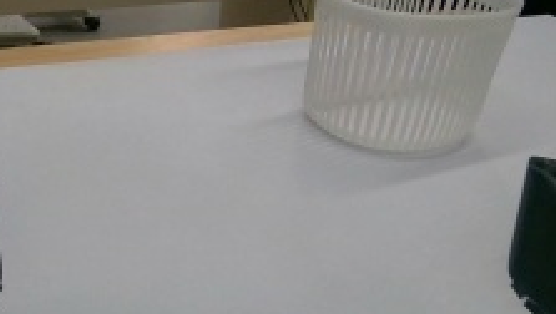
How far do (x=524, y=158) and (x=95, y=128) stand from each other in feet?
0.942

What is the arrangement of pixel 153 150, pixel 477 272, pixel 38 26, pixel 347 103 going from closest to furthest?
1. pixel 477 272
2. pixel 153 150
3. pixel 347 103
4. pixel 38 26

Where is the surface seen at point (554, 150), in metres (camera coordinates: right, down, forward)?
(0.189, -0.005, 0.405)

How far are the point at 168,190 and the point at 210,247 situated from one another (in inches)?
2.02

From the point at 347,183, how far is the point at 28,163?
0.618ft

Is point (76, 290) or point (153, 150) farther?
point (153, 150)

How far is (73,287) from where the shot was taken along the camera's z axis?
8.93 inches

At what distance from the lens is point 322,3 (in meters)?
0.340

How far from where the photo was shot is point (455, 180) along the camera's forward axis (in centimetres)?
35.1

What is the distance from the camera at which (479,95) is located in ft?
1.215

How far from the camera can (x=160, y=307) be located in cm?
22.6

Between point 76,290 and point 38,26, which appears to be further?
point 38,26

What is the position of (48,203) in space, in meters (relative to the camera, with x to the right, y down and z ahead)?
(-0.121, 0.024, 0.271)

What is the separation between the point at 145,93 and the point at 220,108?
59 mm

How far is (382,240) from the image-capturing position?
290mm

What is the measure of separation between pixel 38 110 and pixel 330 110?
0.648ft

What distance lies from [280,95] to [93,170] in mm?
171

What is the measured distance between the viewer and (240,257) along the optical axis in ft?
0.854

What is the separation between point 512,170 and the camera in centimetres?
37.1

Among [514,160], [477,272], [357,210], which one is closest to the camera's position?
[477,272]

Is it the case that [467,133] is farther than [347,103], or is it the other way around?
[467,133]

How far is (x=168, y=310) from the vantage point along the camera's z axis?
226 mm

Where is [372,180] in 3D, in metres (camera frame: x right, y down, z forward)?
(0.055, 0.014, 0.337)
